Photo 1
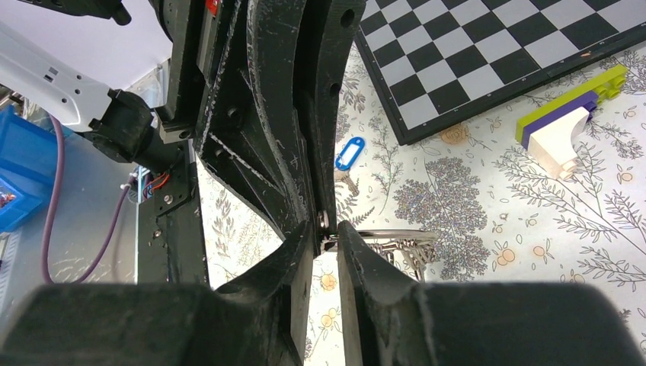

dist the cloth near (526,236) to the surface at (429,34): 27 cm
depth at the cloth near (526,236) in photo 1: 29 cm
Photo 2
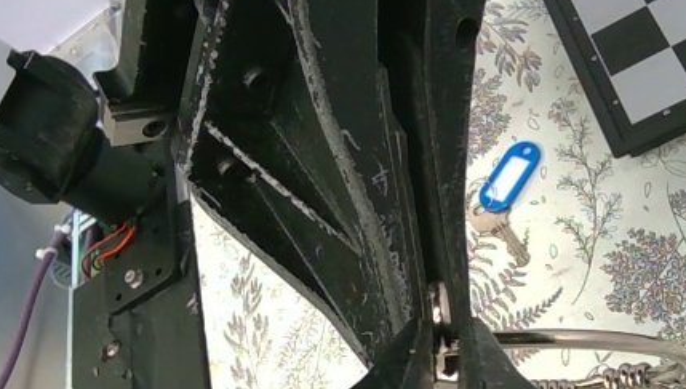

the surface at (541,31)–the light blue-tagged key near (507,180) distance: 11 cm
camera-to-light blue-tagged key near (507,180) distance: 40 cm
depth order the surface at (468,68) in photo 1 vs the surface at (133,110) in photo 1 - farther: the surface at (133,110) in photo 1
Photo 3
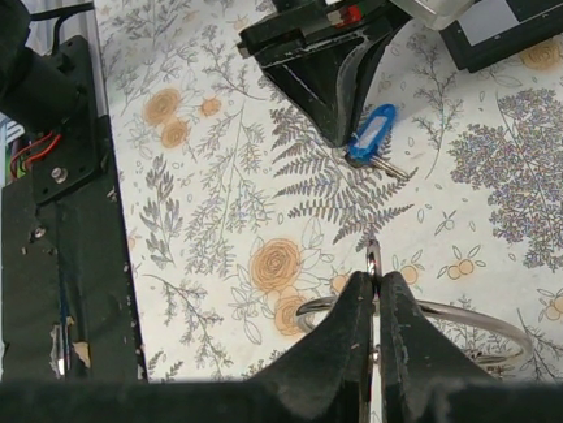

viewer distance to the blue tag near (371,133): 41 cm
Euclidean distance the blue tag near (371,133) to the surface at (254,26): 12 cm
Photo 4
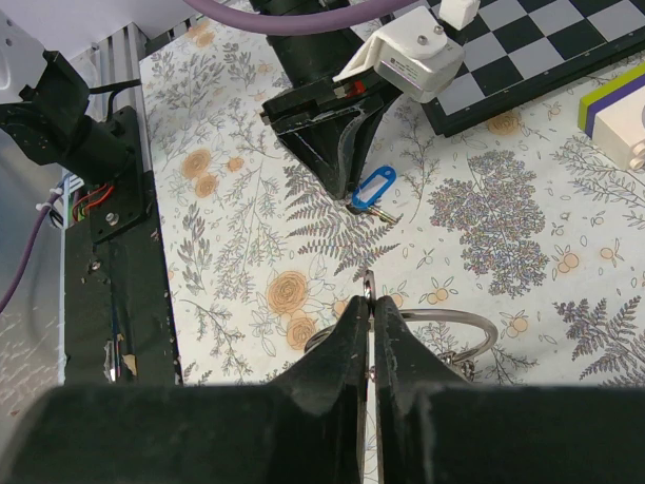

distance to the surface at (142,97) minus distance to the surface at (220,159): 13 cm
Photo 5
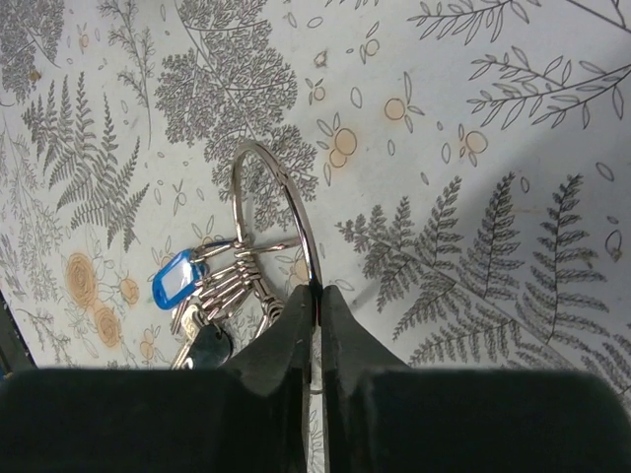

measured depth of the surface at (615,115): 13 cm
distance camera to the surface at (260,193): 20 cm
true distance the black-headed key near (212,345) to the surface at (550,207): 17 cm
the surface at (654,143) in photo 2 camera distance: 35 cm
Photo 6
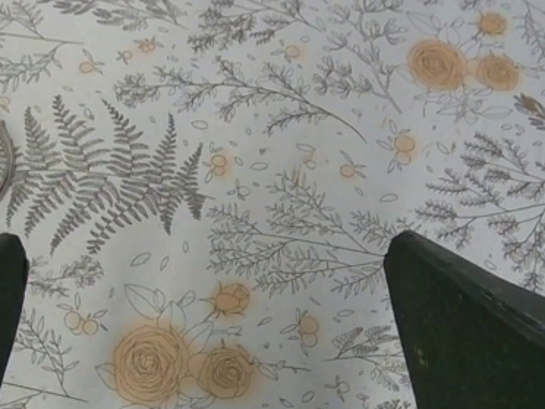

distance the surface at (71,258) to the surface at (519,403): 30 cm
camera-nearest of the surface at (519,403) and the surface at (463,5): the surface at (519,403)
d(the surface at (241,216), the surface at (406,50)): 16 cm
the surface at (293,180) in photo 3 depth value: 43 cm
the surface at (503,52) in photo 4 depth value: 39 cm
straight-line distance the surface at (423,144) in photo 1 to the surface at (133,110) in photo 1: 39 cm
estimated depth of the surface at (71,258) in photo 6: 35 cm
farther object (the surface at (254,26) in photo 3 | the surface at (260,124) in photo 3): the surface at (260,124) in photo 3
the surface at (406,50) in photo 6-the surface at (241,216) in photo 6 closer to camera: the surface at (241,216) in photo 6
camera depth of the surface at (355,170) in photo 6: 39 cm
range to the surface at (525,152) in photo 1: 32 cm
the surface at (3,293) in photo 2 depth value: 65 cm
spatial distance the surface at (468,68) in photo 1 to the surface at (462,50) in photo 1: 3 cm
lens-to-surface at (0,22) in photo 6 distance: 39 cm
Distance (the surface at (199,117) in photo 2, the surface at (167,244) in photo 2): 39 cm
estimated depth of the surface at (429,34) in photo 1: 41 cm
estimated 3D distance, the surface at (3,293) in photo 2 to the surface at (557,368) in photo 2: 51 cm
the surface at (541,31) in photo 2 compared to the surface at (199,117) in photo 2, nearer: the surface at (199,117) in photo 2
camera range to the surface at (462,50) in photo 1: 38 cm
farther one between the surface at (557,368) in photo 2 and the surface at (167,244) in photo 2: the surface at (167,244) in photo 2
